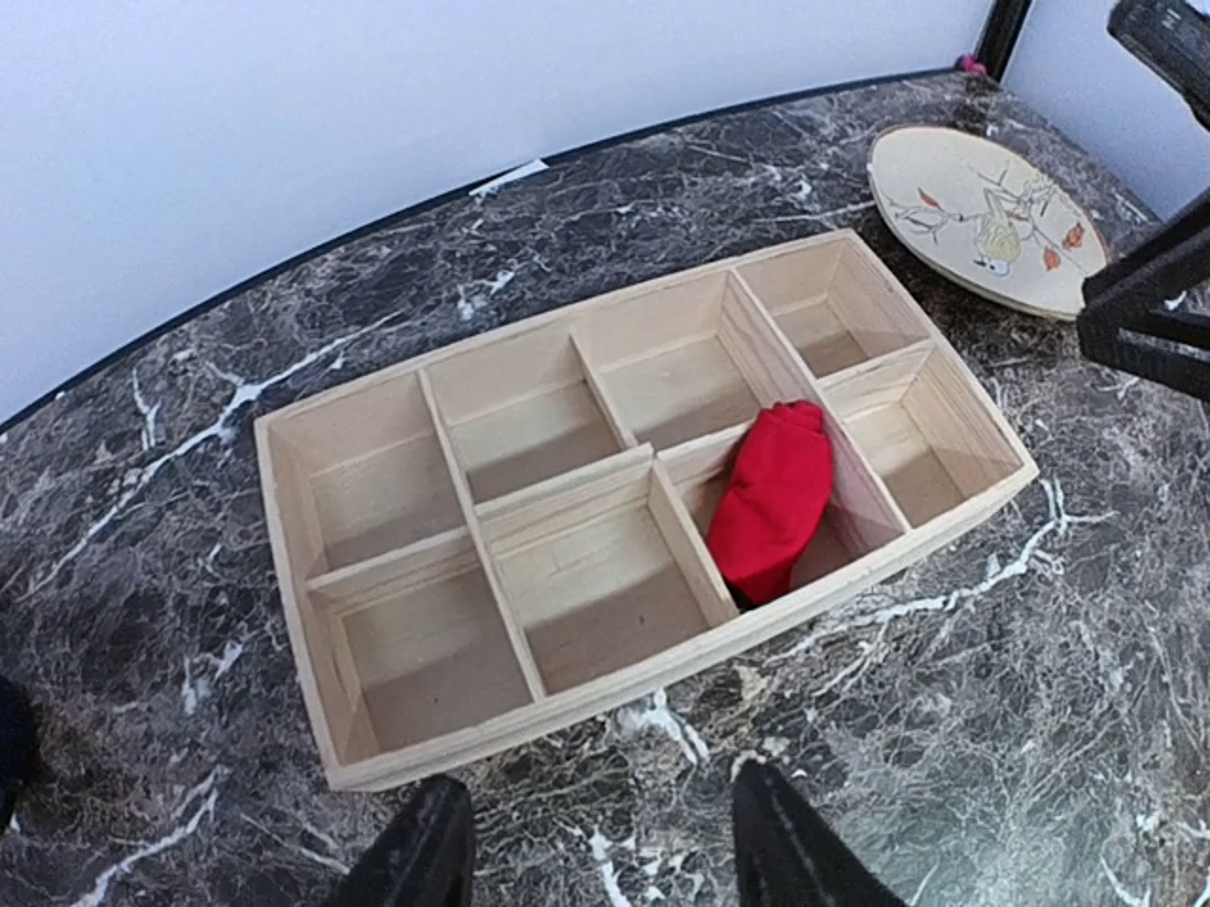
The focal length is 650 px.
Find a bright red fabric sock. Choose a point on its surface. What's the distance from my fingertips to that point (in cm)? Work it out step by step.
Where the fingertips would meet: pixel (602, 794), depth ≈ 9.0 cm
Bright red fabric sock: pixel (776, 499), depth ≈ 25.5 cm
Forward = object depth - fingertip depth = 25.5 - 9.0 = 16.5 cm
Right of the fingertips ≈ 7.3 cm
Down from the fingertips ≈ -3.4 cm
Straight-line distance = sqrt(forward^2 + right^2 + down^2) = sqrt(16.5^2 + 7.3^2 + (-3.4)^2) = 18.4 cm
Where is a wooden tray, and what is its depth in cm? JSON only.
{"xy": [488, 509], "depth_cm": 23.7}
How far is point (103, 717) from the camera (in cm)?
24.2
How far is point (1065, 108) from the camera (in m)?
0.522
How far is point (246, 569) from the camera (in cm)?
28.2
